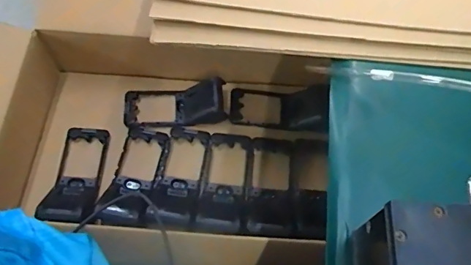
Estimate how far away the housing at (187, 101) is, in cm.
76.1
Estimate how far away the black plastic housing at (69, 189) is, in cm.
70.4
